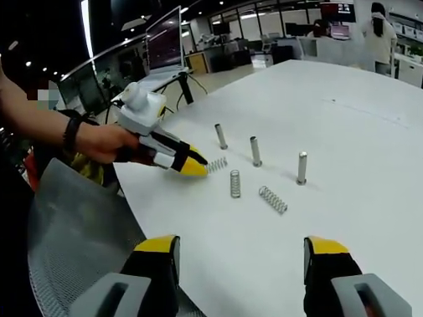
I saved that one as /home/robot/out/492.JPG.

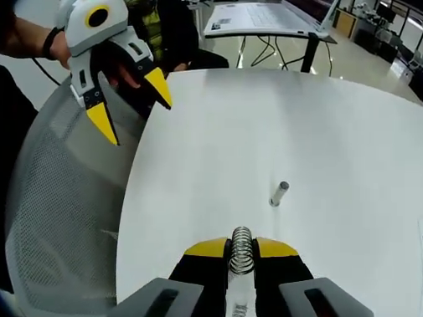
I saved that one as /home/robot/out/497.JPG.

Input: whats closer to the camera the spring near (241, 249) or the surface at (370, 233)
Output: the spring near (241, 249)
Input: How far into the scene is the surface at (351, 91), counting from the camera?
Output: 36.0 centimetres
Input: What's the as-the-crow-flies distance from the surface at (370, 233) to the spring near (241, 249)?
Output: 24.5 centimetres
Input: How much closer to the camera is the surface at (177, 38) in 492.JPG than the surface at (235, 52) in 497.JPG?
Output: 156.4 centimetres
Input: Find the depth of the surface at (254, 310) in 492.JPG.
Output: 13.8 centimetres
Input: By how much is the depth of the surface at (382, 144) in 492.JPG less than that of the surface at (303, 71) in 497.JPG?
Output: 28.7 centimetres
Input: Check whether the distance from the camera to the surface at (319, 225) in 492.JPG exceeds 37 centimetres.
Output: no
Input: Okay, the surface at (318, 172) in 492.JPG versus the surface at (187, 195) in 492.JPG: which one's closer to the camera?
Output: the surface at (318, 172) in 492.JPG
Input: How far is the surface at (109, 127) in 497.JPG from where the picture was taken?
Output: 15.0 centimetres
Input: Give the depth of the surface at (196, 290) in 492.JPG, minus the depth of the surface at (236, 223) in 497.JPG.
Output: -4.9 centimetres
